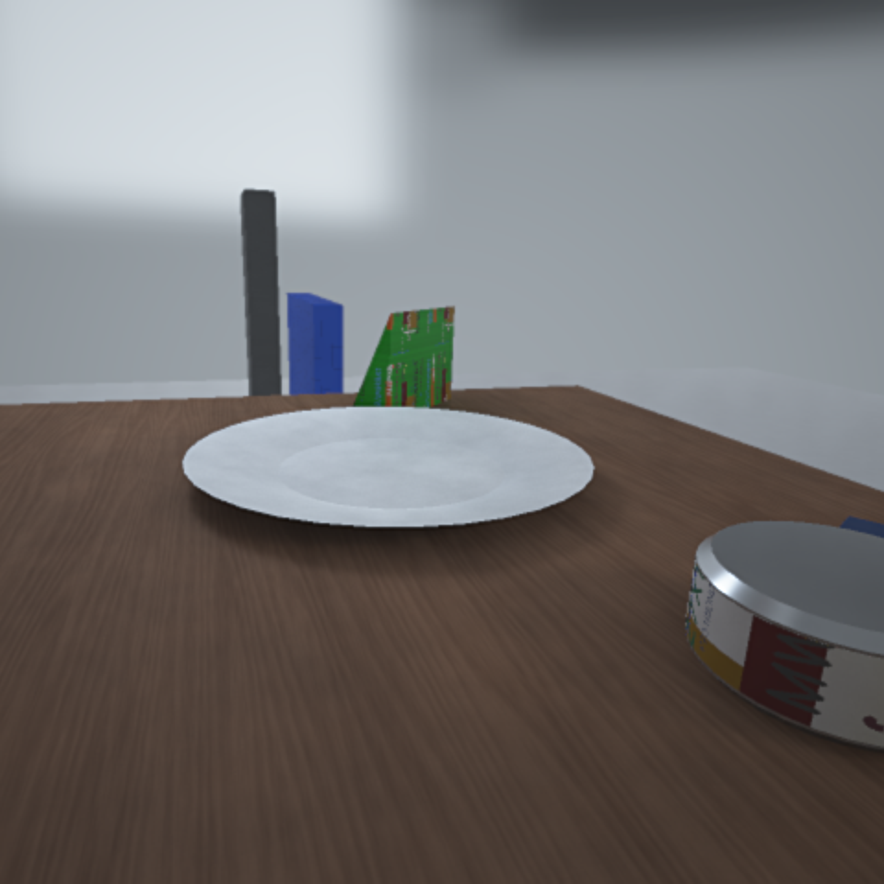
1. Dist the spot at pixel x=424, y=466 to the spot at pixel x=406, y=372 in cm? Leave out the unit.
14.5
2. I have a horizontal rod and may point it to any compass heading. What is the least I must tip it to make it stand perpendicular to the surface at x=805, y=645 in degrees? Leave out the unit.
1
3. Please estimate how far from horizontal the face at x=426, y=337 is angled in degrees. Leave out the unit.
90
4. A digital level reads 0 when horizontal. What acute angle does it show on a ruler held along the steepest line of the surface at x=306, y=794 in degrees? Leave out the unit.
0
